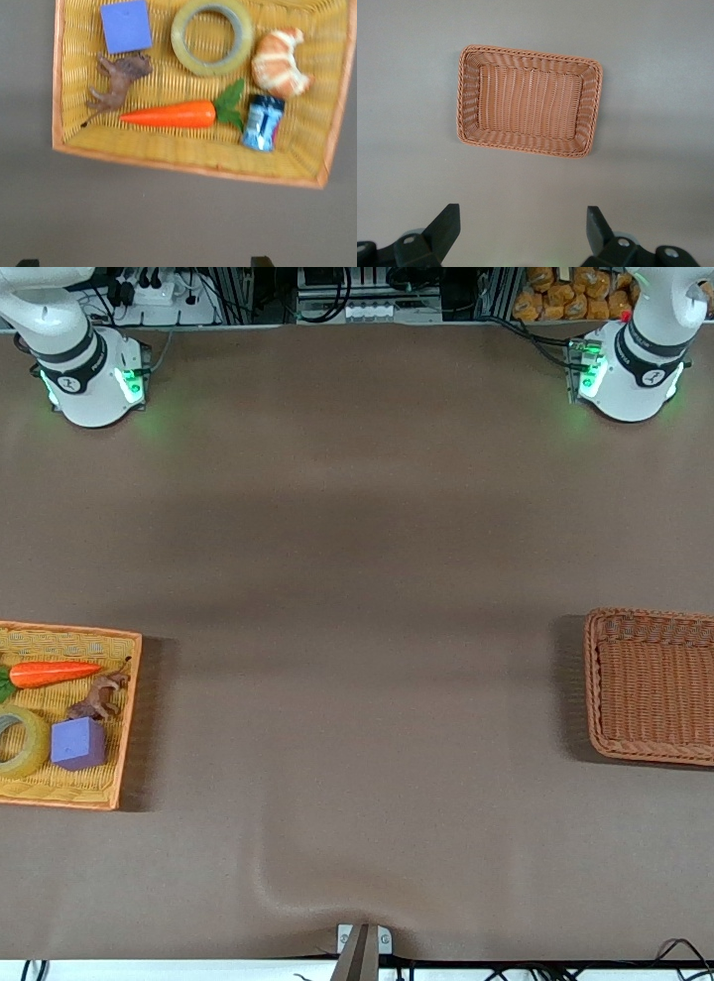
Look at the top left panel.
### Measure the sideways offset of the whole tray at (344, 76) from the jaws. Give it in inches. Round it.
10 in right

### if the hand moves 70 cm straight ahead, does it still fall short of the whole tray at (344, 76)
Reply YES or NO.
NO

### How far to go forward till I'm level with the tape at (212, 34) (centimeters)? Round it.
roughly 39 cm

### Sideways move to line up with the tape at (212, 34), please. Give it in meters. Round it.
0.08 m right

